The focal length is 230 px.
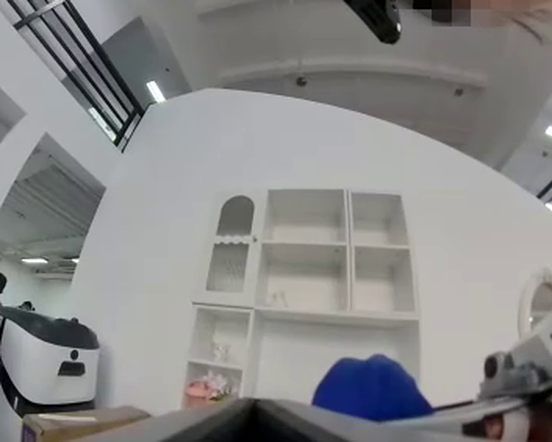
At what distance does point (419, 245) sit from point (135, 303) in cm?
176.3

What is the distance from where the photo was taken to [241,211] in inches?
47.95

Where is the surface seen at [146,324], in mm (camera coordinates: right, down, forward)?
(-782, 594, 1185)

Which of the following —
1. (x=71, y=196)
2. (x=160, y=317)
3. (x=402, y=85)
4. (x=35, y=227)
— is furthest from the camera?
(x=402, y=85)

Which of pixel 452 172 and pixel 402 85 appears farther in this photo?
pixel 402 85

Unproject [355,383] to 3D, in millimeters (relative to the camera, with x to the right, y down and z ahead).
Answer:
(62, 115, 142)

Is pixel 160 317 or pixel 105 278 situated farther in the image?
pixel 105 278

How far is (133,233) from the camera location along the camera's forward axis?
1586 millimetres

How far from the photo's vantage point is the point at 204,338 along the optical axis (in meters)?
0.997

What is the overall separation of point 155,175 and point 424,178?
203.8cm

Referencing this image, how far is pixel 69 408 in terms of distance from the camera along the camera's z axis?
63.8 centimetres

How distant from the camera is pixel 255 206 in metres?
1.214

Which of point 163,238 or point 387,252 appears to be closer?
point 387,252

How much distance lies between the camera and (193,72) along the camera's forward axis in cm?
375.6

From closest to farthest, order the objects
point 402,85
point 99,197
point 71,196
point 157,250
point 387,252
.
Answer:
point 387,252 < point 157,250 < point 99,197 < point 71,196 < point 402,85

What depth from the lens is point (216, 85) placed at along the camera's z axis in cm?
469.8

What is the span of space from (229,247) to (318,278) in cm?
50.6

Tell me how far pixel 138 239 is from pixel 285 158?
121.2 centimetres

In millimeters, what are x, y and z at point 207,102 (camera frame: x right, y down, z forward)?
(-692, -1286, 2421)

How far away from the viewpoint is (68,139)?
60.75 inches

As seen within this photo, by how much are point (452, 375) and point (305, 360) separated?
761mm

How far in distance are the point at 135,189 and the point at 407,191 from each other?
2064 millimetres

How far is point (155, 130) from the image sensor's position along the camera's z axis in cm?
231.7
